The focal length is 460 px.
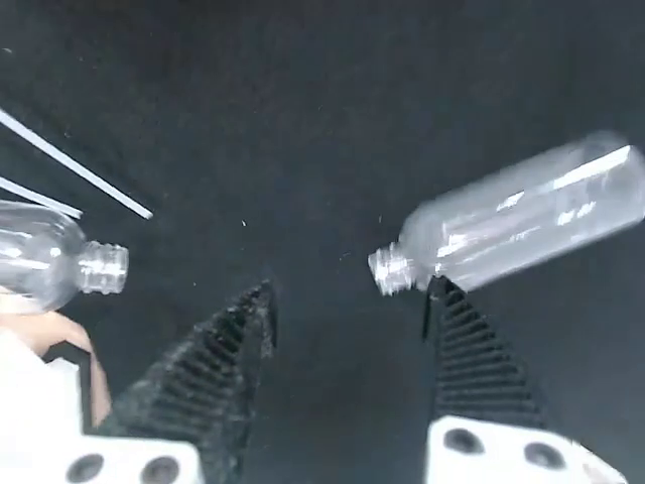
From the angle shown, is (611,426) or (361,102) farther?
(611,426)

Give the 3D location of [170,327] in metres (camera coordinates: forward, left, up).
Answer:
(0.211, 0.067, -0.042)

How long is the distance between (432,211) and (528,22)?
0.088 meters

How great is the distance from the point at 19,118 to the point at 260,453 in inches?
7.65

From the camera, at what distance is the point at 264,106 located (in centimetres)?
18.5

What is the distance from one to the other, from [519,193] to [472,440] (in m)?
0.166

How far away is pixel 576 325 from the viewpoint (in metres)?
0.253

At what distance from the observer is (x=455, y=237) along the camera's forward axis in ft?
0.705

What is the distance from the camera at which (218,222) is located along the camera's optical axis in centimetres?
19.8

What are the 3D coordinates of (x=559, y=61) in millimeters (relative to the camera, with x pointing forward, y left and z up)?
(200, -106, 77)

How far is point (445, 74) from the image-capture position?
0.633 ft

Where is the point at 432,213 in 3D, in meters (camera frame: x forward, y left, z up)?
(0.212, -0.054, 0.011)

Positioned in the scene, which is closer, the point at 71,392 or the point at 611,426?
the point at 71,392

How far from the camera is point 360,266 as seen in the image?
0.218 meters

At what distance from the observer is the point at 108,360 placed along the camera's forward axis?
0.212 m

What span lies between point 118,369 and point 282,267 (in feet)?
0.296

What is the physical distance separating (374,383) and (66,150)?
0.182 meters

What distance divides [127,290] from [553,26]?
21.6 cm

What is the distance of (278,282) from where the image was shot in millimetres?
213

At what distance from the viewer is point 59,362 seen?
0.208m

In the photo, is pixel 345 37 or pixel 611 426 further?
pixel 611 426
